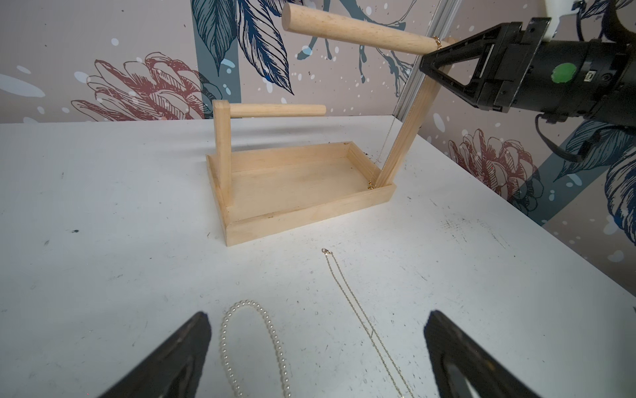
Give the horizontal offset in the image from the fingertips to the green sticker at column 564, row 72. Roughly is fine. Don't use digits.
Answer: Right: twenty-one centimetres
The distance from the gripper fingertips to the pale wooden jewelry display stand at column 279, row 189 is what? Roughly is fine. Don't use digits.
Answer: Thirty-one centimetres
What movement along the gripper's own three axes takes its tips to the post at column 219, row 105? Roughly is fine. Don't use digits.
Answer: Left: eleven centimetres, up: six centimetres and forward: twenty centimetres
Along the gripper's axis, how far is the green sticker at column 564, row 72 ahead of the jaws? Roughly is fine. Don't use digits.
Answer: Fifteen centimetres
